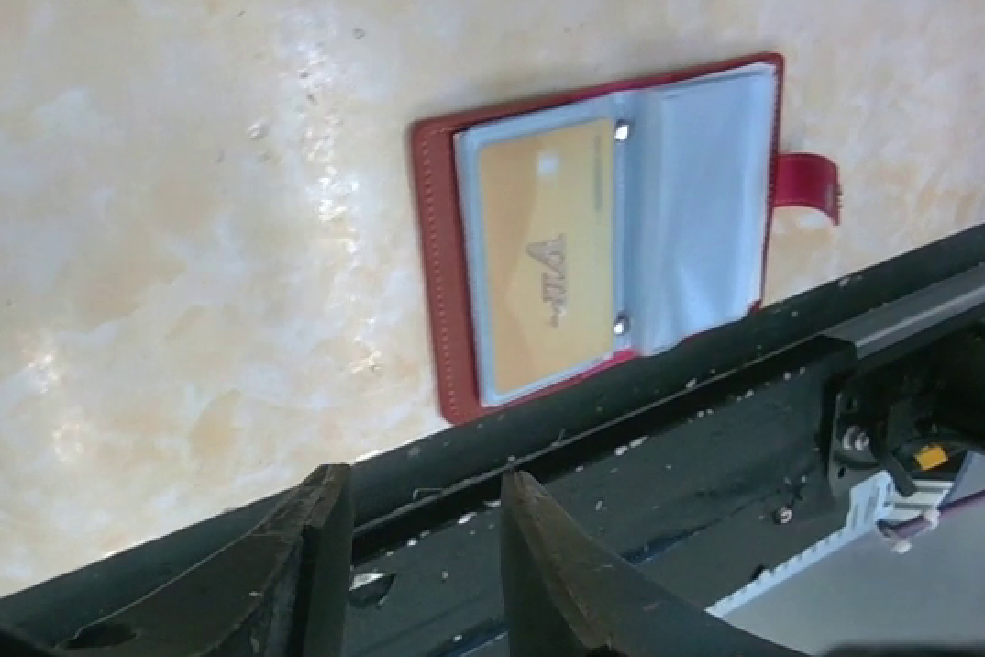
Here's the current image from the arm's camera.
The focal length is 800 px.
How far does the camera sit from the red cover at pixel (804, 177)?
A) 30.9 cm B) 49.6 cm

A

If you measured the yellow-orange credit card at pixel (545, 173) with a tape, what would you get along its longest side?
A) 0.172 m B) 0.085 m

B

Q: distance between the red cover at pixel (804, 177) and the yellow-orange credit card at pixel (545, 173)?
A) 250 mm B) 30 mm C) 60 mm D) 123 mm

D

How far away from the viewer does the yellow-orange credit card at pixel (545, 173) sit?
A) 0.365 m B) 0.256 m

B

